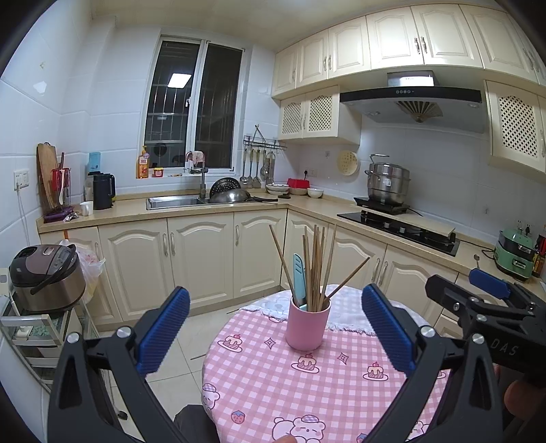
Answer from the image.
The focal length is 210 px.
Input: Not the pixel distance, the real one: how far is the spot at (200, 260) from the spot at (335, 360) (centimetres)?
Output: 110 centimeters
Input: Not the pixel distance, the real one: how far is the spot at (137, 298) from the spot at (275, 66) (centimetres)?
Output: 234 centimeters
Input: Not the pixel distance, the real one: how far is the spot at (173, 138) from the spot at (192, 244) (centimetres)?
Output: 98 centimeters
